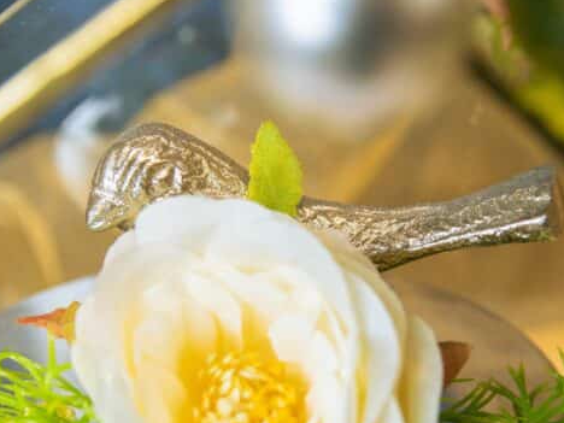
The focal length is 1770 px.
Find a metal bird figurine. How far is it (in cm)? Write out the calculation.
Position in the image: (362, 224)
Endpoints: (94, 174), (560, 228)
Span in pixels = sqrt((560 - 94)**2 + (228 - 174)**2) = 469 px
True span ~ 7.5 cm
Depth = focal length * true span / span in pixels = 1770 * 7.5 / 469 = 28.3 cm
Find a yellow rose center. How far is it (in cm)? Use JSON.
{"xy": [247, 405], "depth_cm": 24.0}
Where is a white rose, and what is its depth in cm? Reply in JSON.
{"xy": [260, 391], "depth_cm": 24.1}
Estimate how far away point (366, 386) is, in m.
0.23
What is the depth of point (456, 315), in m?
0.32
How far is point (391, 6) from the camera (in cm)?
15.9
